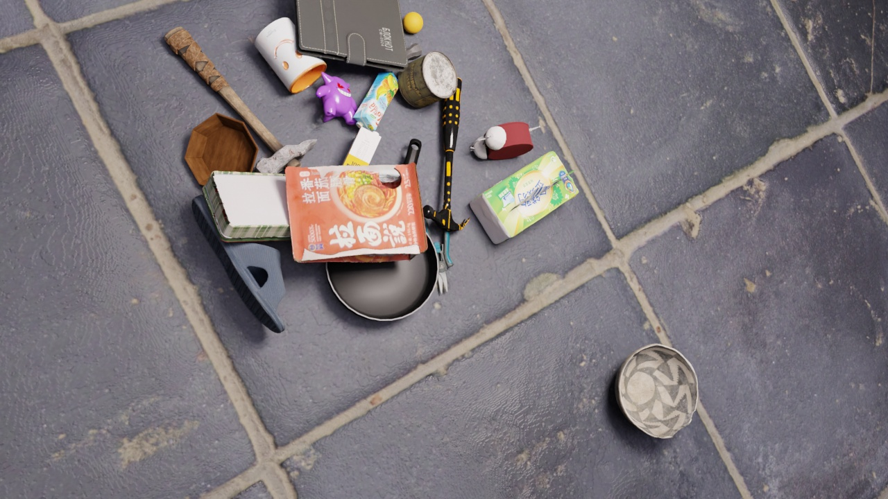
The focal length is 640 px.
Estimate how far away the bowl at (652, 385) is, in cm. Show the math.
Opposite edges: (657, 343), (657, 438)
Physical size across the line of sight: about 18.9 cm
Apparent size = 438 - 343 = 95 px
Distance = focal length * physical size / apparent size = 640 * 18.9 / 95 = 127.3 cm
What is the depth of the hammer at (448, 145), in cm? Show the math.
Opposite edges: (457, 79), (465, 225)
Physical size across the line of sight: about 28.3 cm
Apparent size = sqrt((465 - 457)^2 + (225 - 79)^2) = 146 px
Distance = focal length * physical size / apparent size = 640 * 28.3 / 146 = 124.1 cm
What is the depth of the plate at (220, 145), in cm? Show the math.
Opposite edges: (187, 166), (249, 131)
Physical size across the line of sight: about 11.9 cm
Apparent size = sqrt((249 - 187)^2 + (166 - 131)^2) = 71 px
Distance = focal length * physical size / apparent size = 640 * 11.9 / 71 = 107.3 cm
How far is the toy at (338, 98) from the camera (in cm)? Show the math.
Opposite edges: (334, 76), (348, 125)
Physical size across the line of sight: about 9.4 cm
Apparent size = sqrt((348 - 334)^2 + (125 - 76)^2) = 51 px
Distance = focal length * physical size / apparent size = 640 * 9.4 / 51 = 118.0 cm
